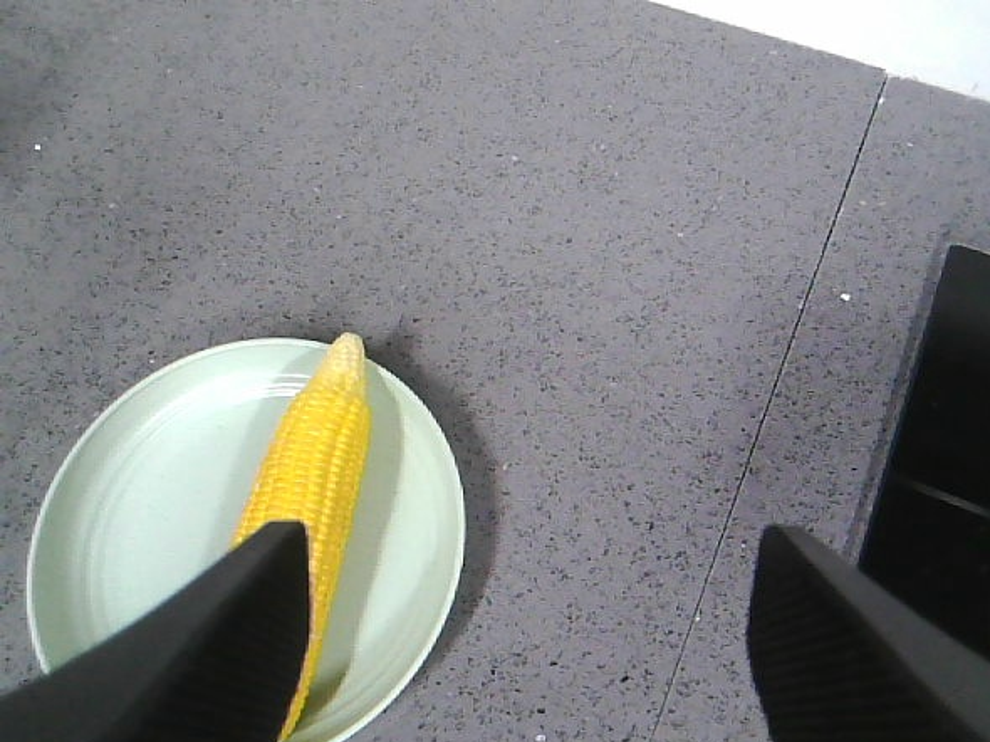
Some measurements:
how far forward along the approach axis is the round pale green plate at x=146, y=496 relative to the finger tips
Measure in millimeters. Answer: 254
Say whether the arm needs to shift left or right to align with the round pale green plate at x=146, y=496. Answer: left
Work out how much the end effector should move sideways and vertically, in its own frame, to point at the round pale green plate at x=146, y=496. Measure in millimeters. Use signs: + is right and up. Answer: (-185, -128)
